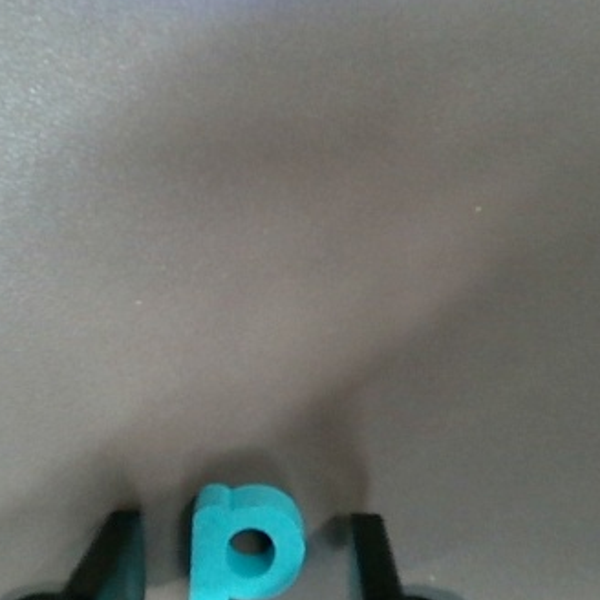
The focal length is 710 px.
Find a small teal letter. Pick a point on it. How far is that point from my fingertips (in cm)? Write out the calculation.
Where the fingertips would meet: pixel (250, 553), depth ≈ 16.4 cm
Small teal letter: pixel (225, 575), depth ≈ 14.9 cm
Ahead = object depth - fingertip depth = 14.9 - 16.4 = -1.5 cm
Right of the fingertips ≈ -0.4 cm
Down from the fingertips ≈ -0.1 cm
Distance = √(ahead² + right² + down²) = √((-1.5)² + (-0.4)² + (-0.1)²) = 1.6 cm
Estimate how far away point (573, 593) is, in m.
0.17
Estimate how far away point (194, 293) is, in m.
0.14
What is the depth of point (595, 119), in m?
0.14
